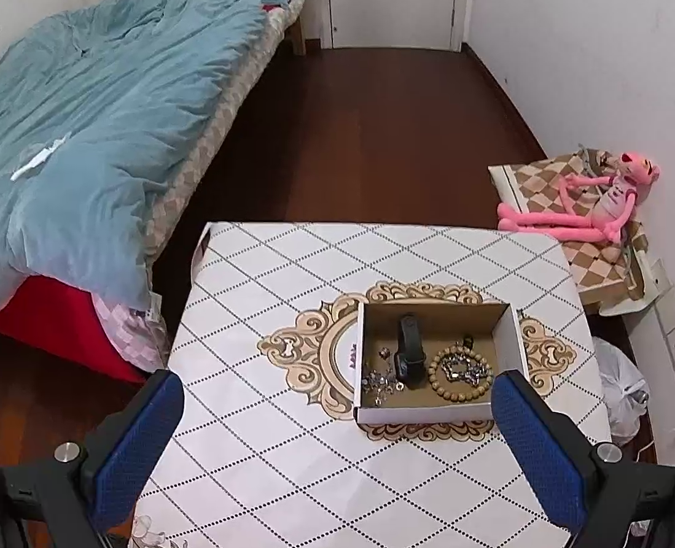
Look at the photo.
camera-to-black wristband watch seen at column 409, row 346 distance - 40 cm.
the white diamond-pattern cloth seen at column 271, row 459 camera distance - 38 cm.
the pink plush toy seen at column 608, row 202 depth - 77 cm.
camera depth of the point at column 163, row 137 - 62 cm.
the small open cardboard box seen at column 510, row 337 depth value - 40 cm.
camera-to-point at column 528, row 23 distance - 119 cm.
